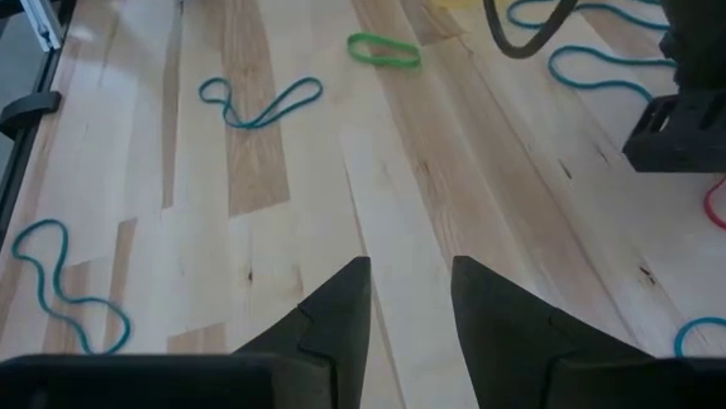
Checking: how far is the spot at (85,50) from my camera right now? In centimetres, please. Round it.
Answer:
45
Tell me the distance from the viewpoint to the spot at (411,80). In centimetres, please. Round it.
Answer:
33
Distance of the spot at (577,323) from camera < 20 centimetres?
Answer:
Yes.
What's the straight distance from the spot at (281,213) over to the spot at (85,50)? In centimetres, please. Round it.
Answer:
34
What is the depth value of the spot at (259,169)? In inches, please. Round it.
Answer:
12
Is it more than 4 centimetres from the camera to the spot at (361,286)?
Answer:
Yes.
